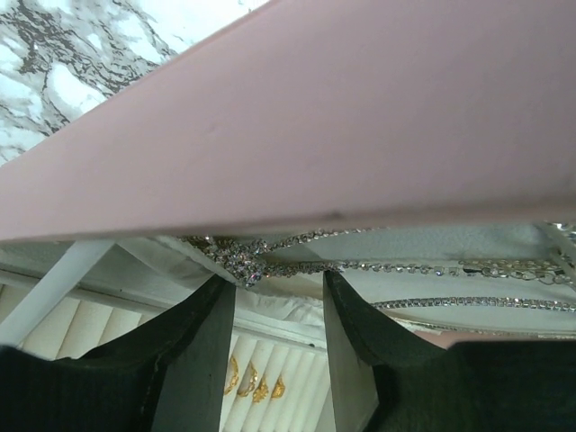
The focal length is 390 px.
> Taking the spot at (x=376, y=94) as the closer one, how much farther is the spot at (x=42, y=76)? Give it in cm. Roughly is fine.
13
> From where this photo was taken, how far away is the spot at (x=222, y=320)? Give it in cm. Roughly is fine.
11
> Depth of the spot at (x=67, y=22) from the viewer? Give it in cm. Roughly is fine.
19
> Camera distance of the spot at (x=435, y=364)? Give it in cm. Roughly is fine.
4
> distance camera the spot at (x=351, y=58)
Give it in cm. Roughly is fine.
7
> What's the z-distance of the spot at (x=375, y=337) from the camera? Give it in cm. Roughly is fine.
8
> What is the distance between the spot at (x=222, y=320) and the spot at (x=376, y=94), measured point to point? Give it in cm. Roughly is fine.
8
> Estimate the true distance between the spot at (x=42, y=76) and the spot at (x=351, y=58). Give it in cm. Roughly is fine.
18
